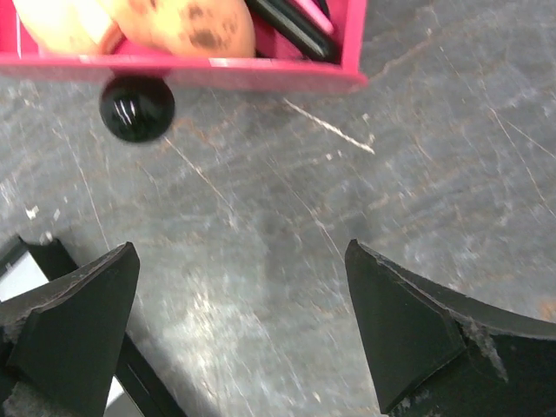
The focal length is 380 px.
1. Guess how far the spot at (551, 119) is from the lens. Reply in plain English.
The spot at (551, 119) has a depth from the camera of 23.7 cm.
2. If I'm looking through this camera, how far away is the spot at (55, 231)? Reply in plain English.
The spot at (55, 231) lies at roughly 26.9 cm from the camera.
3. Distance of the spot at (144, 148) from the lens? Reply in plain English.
Looking through the camera, the spot at (144, 148) is about 26.8 cm away.
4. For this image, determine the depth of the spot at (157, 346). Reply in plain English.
The range from the camera to the spot at (157, 346) is 24.9 cm.
